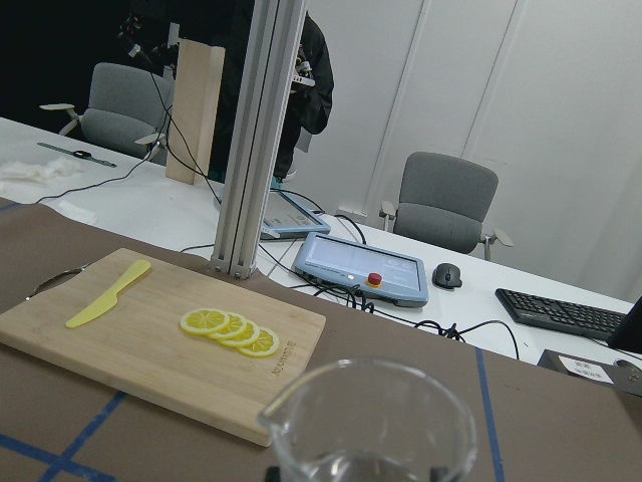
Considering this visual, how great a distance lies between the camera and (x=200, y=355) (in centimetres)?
52.4

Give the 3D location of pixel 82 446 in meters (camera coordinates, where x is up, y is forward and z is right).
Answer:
(-0.182, 0.408, -0.211)

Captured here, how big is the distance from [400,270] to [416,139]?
154.9cm

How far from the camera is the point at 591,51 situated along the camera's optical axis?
86.89 inches

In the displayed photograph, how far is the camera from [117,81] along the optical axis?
94.25 inches

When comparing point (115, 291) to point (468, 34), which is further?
point (468, 34)

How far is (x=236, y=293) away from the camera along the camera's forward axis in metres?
0.659

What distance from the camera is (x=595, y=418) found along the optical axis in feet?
2.035

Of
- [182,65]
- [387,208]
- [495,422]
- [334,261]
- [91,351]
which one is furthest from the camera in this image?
[387,208]

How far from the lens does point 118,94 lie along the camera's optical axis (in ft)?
7.923

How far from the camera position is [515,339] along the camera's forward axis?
0.936m

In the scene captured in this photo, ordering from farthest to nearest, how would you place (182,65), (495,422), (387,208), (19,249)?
1. (387,208)
2. (182,65)
3. (19,249)
4. (495,422)

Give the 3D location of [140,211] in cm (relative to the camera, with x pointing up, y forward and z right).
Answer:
(6.8, 113.1, -44.2)

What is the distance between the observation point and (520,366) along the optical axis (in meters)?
0.695

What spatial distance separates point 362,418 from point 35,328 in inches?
15.04

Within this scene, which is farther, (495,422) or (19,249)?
(19,249)

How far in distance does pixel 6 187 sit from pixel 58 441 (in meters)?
0.888

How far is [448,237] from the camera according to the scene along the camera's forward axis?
2.145 m

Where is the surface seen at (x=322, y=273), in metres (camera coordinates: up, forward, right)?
(-0.073, 0.990, 0.001)

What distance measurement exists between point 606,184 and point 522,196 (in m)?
0.411

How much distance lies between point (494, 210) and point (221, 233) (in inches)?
84.47

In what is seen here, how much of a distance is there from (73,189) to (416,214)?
1.450 metres

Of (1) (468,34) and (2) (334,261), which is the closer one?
(2) (334,261)
